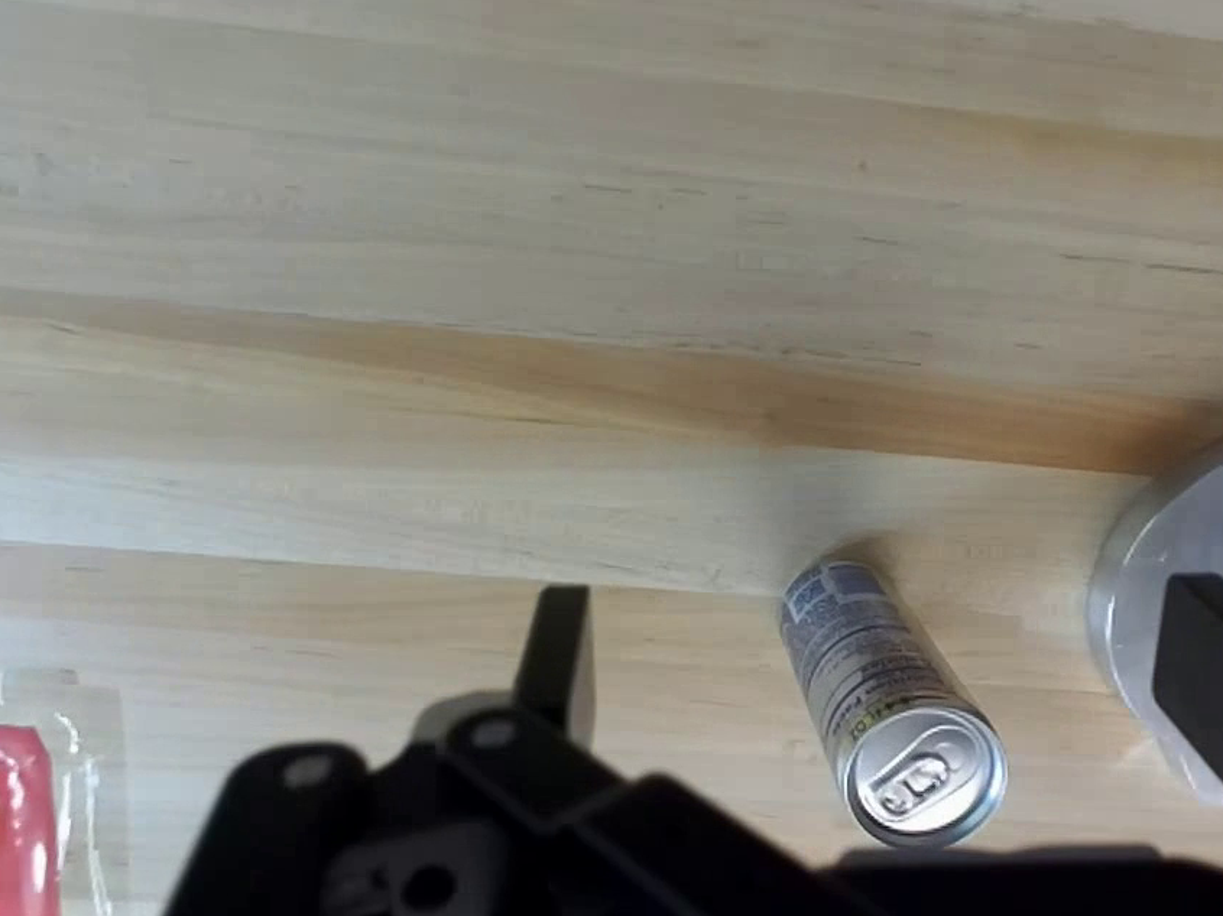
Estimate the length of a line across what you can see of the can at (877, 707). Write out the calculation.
Physical size ≈ 5.3 cm
Edge pixels: (823, 747), (945, 659)
Apparent size = √((945 - 823)² + (747 - 659)²) = 150 px
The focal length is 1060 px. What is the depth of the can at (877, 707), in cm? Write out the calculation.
Depth = focal length × physical size / apparent size = 1060 × 5.3 / 150 = 37.5 cm
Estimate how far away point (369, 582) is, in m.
0.449
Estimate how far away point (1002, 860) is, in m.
0.099
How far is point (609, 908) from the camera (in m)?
0.094
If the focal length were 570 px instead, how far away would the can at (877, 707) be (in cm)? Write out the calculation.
Depth = focal length × physical size / apparent size = 570 × 5.3 / 150 = 20.1 cm
